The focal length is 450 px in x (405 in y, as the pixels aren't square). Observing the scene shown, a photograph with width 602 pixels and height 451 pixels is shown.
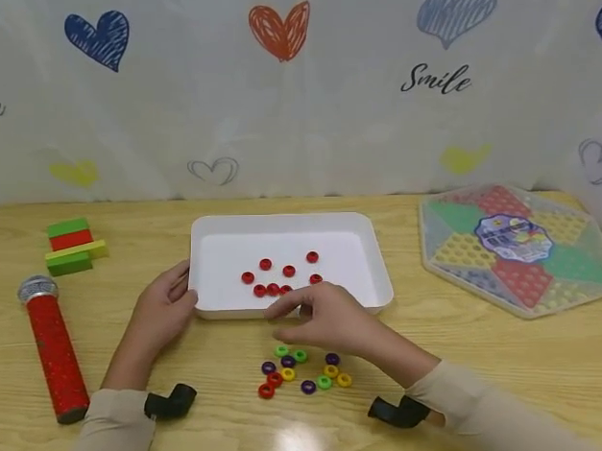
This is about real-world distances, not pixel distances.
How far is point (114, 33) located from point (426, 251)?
1.758ft

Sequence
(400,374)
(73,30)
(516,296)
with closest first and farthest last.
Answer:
1. (400,374)
2. (73,30)
3. (516,296)

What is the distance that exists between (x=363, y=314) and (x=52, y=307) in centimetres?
38.9

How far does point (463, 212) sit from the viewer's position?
77.4 centimetres

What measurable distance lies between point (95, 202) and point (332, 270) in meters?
0.423

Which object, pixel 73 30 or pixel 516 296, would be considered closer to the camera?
pixel 73 30

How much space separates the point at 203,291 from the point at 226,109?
282mm

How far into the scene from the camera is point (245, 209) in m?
0.754

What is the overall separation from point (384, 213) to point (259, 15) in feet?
1.332

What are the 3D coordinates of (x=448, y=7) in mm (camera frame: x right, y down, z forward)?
(162, -273, 561)

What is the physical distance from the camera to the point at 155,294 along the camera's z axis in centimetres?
52.8

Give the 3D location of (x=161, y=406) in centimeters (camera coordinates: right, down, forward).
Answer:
(-15.4, 22.5, 46.9)

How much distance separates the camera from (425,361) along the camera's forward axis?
1.479ft

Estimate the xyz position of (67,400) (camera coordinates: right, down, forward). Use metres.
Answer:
(-0.261, 0.218, 0.454)

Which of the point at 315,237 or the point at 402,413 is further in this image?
the point at 315,237

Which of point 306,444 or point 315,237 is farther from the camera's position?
point 315,237

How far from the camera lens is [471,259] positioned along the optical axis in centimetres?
70.3

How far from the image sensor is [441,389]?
424 mm

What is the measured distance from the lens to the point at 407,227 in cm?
76.9

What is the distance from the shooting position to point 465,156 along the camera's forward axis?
2.544 feet

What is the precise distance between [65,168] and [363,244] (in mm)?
473

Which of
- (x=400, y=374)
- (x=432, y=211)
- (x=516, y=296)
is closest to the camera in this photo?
(x=400, y=374)

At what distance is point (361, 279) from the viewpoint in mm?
652
